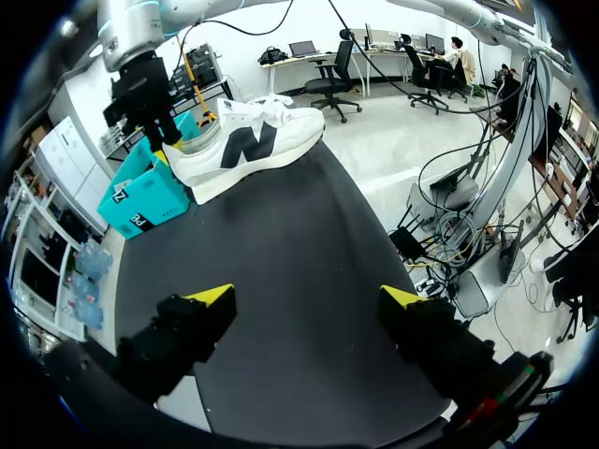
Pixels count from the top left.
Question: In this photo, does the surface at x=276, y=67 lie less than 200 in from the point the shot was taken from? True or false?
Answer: True.

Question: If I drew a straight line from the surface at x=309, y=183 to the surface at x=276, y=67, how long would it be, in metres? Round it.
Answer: 3.14 m.

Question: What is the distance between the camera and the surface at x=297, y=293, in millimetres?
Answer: 293 mm.

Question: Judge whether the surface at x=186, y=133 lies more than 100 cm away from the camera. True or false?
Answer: False.

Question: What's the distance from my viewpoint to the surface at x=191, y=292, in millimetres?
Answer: 318 mm.

